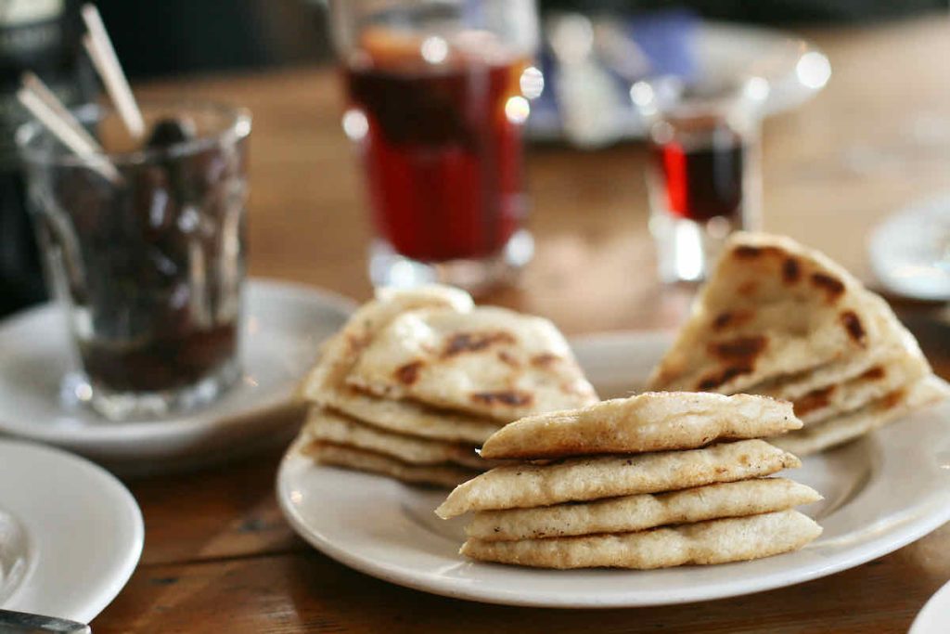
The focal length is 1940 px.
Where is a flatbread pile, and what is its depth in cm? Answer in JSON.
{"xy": [638, 486], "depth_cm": 49.0}
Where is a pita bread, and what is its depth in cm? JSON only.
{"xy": [615, 477], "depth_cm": 49.0}
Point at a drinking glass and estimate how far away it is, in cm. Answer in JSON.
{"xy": [146, 256], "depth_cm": 65.1}
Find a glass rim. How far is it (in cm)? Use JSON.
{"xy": [135, 156], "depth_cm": 64.1}
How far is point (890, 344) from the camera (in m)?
0.557
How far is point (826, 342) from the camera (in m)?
0.561
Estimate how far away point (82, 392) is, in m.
0.691
